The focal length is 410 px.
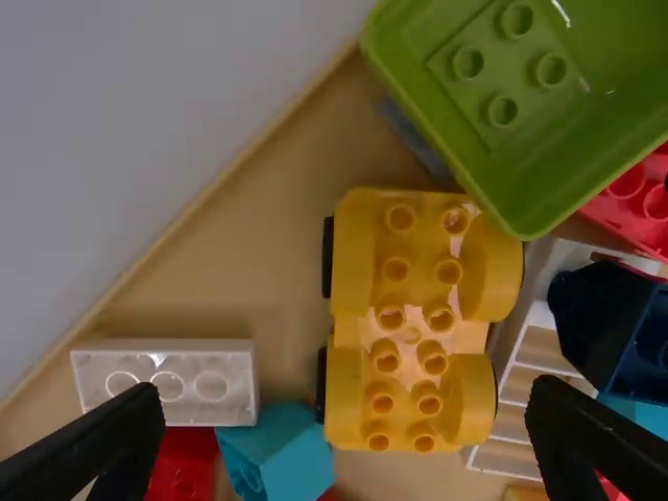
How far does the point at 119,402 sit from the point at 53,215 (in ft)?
0.310

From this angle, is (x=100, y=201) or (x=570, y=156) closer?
(x=570, y=156)

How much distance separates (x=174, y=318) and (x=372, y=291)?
7.9cm

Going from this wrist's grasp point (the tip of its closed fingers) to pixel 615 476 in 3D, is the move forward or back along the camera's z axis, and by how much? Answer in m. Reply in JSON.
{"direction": "back", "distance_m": 0.029}

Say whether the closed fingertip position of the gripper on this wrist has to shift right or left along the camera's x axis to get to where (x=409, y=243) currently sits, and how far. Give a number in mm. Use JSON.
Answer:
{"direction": "right", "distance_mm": 20}

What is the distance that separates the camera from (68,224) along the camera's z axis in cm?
14.2

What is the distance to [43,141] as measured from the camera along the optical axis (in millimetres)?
134

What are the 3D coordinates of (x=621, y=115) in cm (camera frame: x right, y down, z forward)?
(7.3, -3.6, 10.5)

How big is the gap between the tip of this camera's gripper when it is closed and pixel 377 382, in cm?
4.4

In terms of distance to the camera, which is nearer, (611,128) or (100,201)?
(611,128)

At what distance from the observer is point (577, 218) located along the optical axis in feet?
0.468

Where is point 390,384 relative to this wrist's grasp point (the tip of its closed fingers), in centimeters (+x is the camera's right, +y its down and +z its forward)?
(1.6, 1.0, 4.3)

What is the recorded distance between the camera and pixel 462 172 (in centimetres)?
9.8

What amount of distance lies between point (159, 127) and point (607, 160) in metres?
0.131

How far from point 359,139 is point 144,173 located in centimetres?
7.4

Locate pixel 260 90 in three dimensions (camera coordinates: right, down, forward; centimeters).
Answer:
(-2.6, -5.2, 13.0)

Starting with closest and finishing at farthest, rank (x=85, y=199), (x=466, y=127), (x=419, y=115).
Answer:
(x=419, y=115) → (x=466, y=127) → (x=85, y=199)

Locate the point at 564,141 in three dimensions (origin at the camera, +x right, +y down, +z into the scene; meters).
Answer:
(0.063, -0.032, 0.115)

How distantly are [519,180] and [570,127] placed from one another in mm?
21

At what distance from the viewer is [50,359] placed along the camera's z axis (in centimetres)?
15.1

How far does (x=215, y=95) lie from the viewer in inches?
5.12

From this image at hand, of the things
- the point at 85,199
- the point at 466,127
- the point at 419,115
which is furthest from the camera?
the point at 85,199

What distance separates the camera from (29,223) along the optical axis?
14.2 cm

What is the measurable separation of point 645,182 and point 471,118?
6.5 cm

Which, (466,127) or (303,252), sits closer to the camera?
(466,127)

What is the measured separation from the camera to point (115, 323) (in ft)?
0.503

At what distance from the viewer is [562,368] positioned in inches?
6.03
